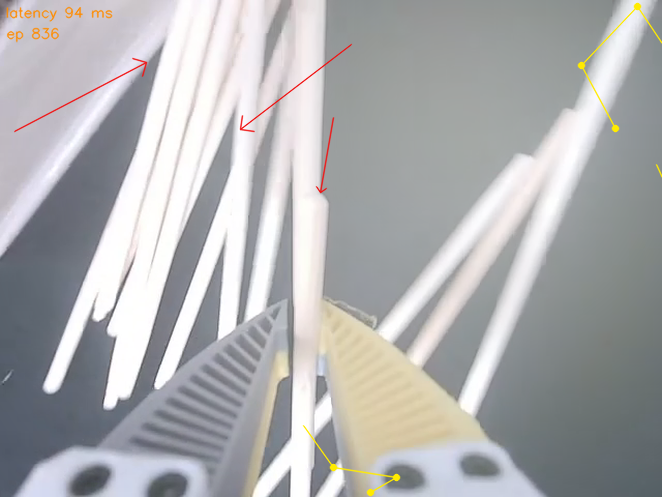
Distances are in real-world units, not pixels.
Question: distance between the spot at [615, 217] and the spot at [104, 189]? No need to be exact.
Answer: 17 centimetres

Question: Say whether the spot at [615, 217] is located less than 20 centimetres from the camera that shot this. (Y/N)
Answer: Y

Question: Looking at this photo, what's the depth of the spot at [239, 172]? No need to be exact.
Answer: 16 centimetres

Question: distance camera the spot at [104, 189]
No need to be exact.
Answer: 16 centimetres

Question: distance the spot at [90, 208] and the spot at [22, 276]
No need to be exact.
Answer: 4 centimetres

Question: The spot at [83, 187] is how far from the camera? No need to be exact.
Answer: 16 centimetres

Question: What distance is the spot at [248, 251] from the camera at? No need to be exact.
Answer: 17 centimetres

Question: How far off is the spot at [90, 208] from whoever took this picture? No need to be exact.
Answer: 17 centimetres

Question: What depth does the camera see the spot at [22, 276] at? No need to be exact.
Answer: 18 centimetres

